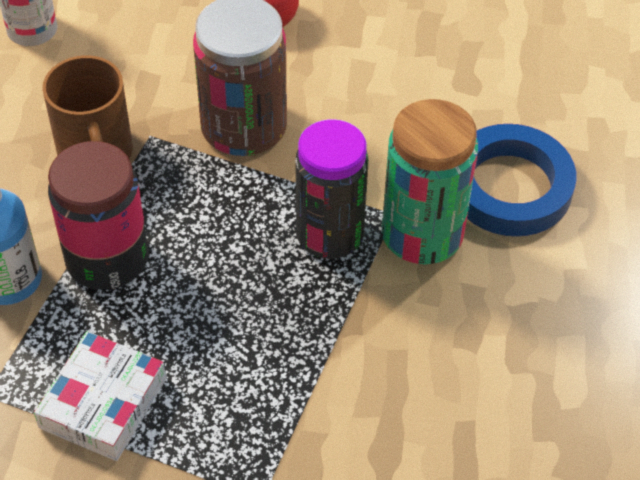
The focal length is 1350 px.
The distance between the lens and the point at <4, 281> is 114.9 centimetres.
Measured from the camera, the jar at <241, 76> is 118.6 centimetres away.
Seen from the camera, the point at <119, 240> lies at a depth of 113.2 centimetres.
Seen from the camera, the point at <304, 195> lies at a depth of 114.5 centimetres.
